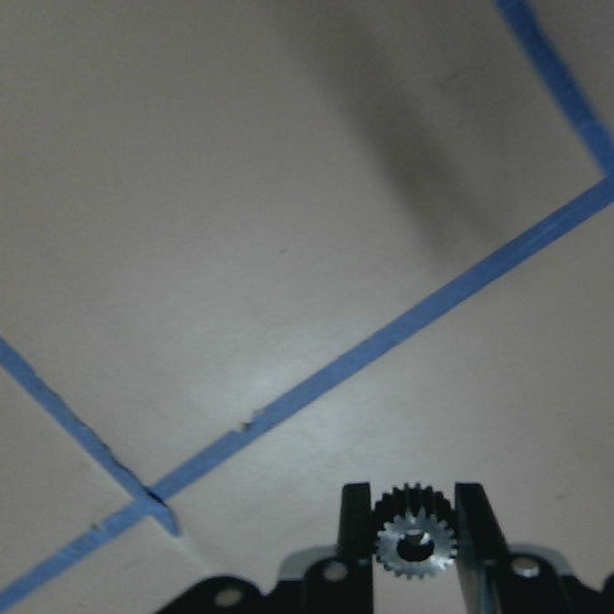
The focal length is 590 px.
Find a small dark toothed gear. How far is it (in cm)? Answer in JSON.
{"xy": [415, 546], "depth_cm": 14.0}
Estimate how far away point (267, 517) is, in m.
0.25
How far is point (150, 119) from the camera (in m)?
0.20
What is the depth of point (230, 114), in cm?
19.4
